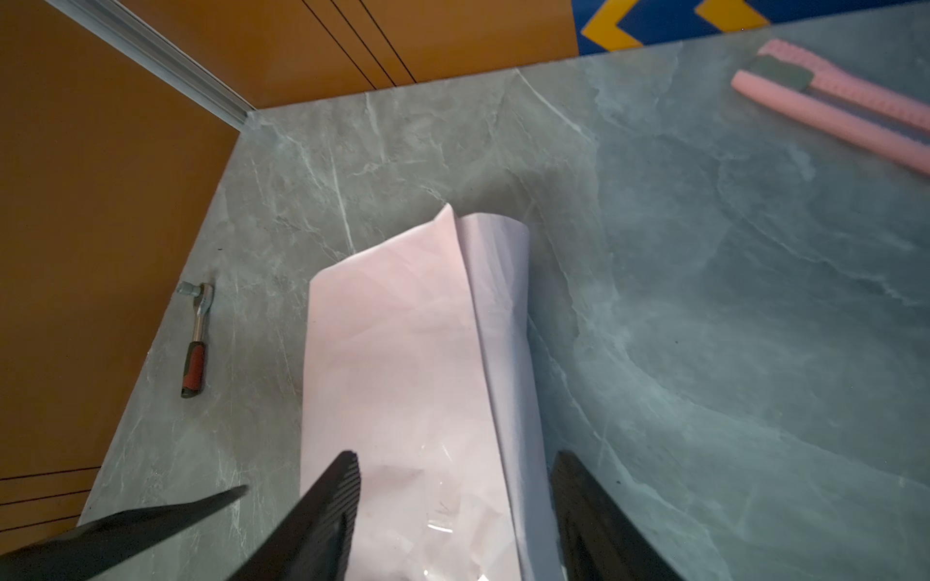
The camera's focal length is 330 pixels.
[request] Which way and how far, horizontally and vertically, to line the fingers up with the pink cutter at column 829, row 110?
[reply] 0.216m to the right / 0.085m up
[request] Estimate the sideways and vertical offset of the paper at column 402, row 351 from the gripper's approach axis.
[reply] 0.029m to the left / 0.035m down
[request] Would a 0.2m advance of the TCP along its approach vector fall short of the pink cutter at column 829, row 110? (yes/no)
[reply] No
